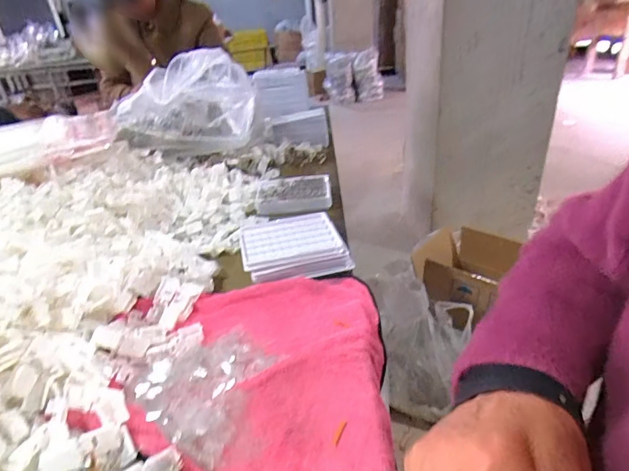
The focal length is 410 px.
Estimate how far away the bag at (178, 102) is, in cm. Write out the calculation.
Opposite edges: (114, 107), (257, 107)
Actual size ≈ 27.8 cm
Apparent size = 257 - 114 = 143 px
Distance = focal length × actual size / apparent size = 410 × 27.8 / 143 = 79.7 cm
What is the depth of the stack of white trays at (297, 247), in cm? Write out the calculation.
Opposite edges: (241, 260), (346, 244)
Actual size ≈ 14.8 cm
Apparent size = √((346 - 241)² + (260 - 244)²) = 106 px
Distance = focal length × actual size / apparent size = 410 × 14.8 / 106 = 57.2 cm
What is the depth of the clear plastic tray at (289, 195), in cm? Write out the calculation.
Opposite edges: (255, 200), (331, 191)
Actual size ≈ 14.1 cm
Apparent size = √((331 - 255)² + (200 - 191)²) = 77 px
Distance = focal length × actual size / apparent size = 410 × 14.1 / 77 = 75.1 cm
